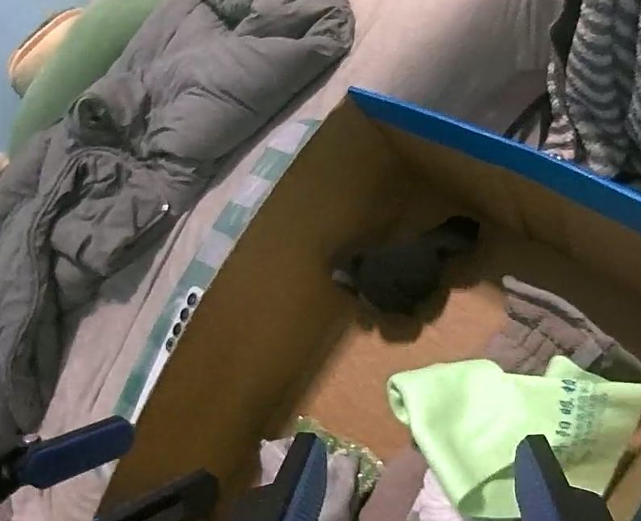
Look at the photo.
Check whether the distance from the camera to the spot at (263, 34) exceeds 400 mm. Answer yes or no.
yes
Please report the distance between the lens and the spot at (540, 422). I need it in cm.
19.2 cm
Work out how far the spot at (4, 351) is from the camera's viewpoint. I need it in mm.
898 mm
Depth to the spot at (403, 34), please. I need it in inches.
31.9 in
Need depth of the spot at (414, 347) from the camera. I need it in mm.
308 mm
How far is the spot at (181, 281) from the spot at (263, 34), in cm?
54.2 cm
